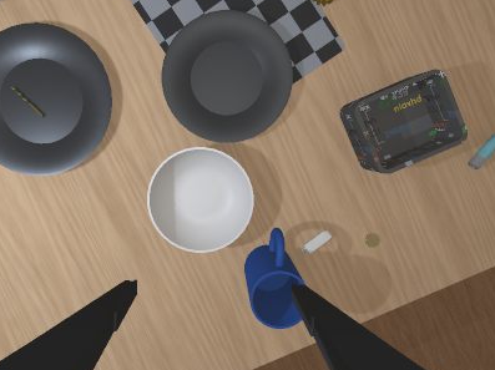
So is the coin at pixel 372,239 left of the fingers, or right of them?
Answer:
right
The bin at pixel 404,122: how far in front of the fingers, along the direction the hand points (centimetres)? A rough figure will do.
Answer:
roughly 30 centimetres
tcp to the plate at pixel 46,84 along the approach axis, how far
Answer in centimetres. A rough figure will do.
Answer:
roughly 30 centimetres
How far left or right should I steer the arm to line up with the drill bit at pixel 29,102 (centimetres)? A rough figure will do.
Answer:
left 25 centimetres
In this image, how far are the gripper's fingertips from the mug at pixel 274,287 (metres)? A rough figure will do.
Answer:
roughly 0.34 metres
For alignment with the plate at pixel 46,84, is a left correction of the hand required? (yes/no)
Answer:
yes
